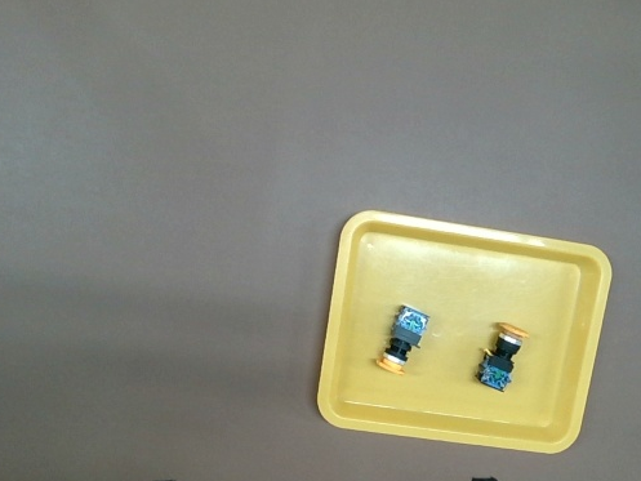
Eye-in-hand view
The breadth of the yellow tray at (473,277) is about 33.1 centimetres.
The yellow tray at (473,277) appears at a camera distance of 62.4 centimetres.
